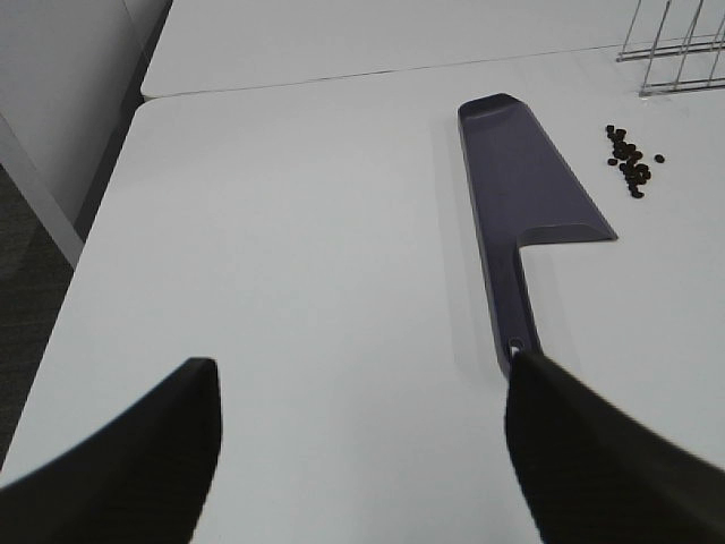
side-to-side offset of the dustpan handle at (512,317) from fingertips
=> 0.122 m to the right
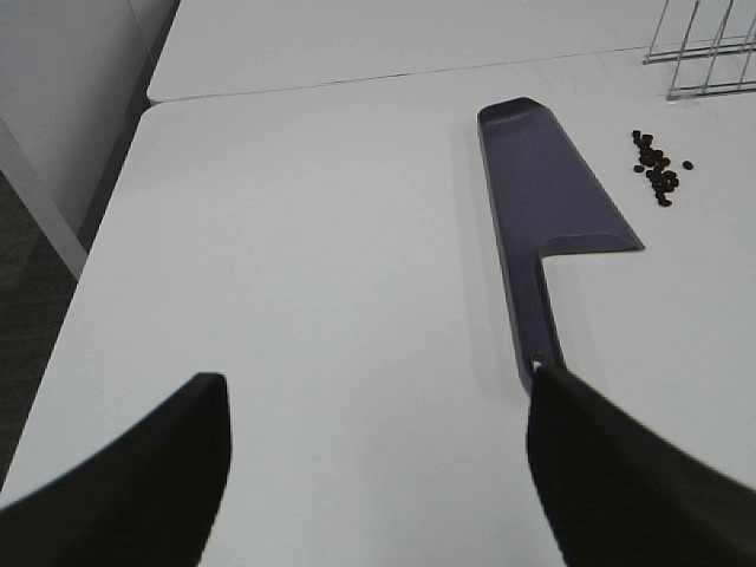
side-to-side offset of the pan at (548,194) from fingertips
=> 0.163 m to the right
